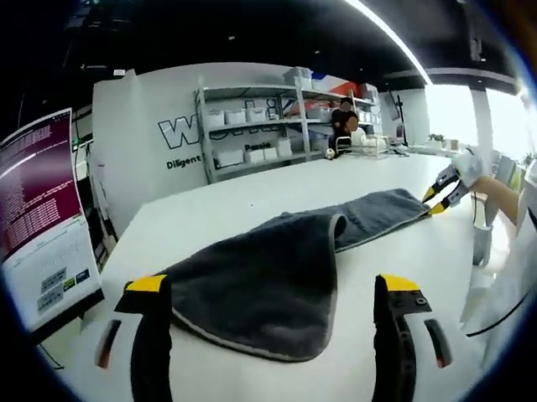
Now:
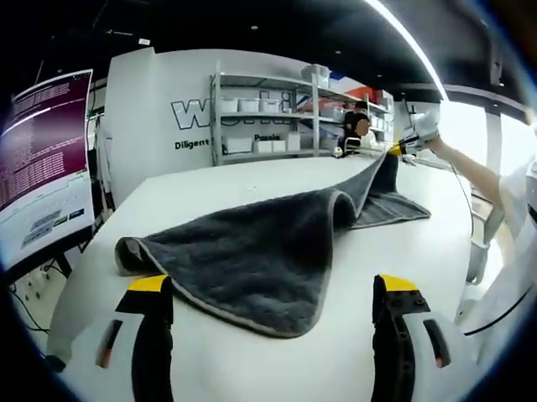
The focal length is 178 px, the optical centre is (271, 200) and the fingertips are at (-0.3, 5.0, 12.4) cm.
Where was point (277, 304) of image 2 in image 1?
[289, 331]
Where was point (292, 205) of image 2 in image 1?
[293, 232]
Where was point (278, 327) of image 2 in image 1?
[292, 352]
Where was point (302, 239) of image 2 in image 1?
[307, 265]
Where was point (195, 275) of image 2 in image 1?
[207, 312]
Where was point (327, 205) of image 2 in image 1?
[328, 229]
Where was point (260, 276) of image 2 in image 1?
[270, 306]
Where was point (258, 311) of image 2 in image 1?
[272, 341]
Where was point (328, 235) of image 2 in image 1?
[331, 259]
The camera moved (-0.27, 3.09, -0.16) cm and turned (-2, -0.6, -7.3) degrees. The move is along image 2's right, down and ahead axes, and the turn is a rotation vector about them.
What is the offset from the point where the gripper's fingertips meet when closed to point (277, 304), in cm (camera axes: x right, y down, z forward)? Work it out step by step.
In image 1: (289, 331)
Lens distortion: too large to triangulate
Depth ≈ 15.7 cm
Right of the camera ≈ 0.5 cm
Down from the camera ≈ 10.4 cm
From the fingertips = (right, down, depth) - fingertips = (0.5, 10.4, 15.7) - (-0.3, 5.0, 12.4) = (0.8, 5.4, 3.3) cm
Would the fingertips close on that exact spot? no
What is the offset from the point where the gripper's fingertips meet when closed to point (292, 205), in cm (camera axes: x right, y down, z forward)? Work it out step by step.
In image 1: (293, 232)
Lens distortion: small
Corrected for the turn = (293, 232) rotated by (2, 0.6, 7.3) degrees = (291, 228)
Parallax in y = 228 - 205 = 23 px
Pixels from centre = 228 - 200 = 28 px
Depth = (focal length · move down - pixels from centre · move ahead) / parallax = (178 · 3.09 - 28 · (-0.16)) / 23 = (550.02 - (-4.48)) / 23 = 554.5 / 23 = 24.1 cm
Right of the camera = (x - centre x) · depth / focal length = (292 - 271) · 24.1 / 178 = 2.8 cm
Down from the camera = (y - centre y) · depth / focal length = (205 - 200) · 24.1 / 178 = 0.7 cm
From the fingertips = (right, down, depth) - fingertips = (2.8, 0.7, 24.1) - (-0.3, 5.0, 12.4) = (3.1, -4.3, 11.7) cm
Would the fingertips close on that exact spot? no
